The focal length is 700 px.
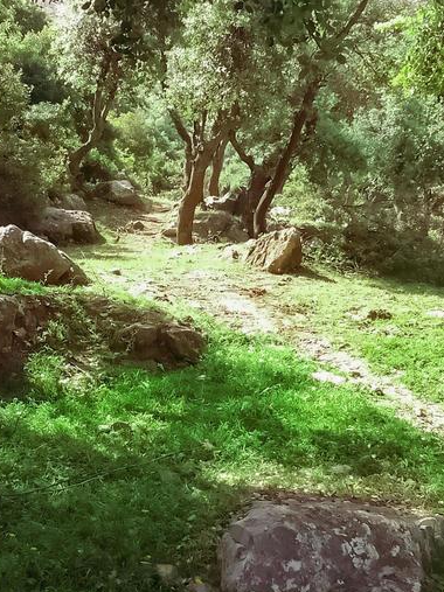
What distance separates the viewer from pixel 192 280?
1470cm

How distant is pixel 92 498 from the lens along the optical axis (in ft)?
17.0

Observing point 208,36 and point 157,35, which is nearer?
point 157,35

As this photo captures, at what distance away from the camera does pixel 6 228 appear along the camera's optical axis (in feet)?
36.7

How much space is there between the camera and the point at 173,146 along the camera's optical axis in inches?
1573

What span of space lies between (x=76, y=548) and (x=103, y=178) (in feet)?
96.2

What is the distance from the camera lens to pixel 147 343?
9.05m

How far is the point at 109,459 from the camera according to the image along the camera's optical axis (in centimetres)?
599

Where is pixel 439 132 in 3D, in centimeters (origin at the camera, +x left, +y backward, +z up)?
(-561, -1906, 425)

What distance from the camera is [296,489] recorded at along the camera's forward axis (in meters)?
5.77

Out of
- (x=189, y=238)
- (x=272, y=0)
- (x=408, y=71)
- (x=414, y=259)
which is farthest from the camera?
(x=189, y=238)

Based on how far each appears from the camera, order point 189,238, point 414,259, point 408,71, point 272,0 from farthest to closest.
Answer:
point 189,238 → point 414,259 → point 408,71 → point 272,0

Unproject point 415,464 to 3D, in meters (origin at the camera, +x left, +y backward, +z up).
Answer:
(-1.74, -6.57, -1.53)

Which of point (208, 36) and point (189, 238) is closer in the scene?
point (208, 36)

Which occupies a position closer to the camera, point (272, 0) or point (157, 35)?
point (272, 0)

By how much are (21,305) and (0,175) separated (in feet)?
38.3

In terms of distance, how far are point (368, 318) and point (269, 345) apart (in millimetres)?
2467

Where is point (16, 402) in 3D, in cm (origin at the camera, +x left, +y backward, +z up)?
(210, -700, -109)

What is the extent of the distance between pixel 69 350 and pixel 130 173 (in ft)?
96.3

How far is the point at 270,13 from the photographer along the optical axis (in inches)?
261

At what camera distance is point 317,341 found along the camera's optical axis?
35.3ft

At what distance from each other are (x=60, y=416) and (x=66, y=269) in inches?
191

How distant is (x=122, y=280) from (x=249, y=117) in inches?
310
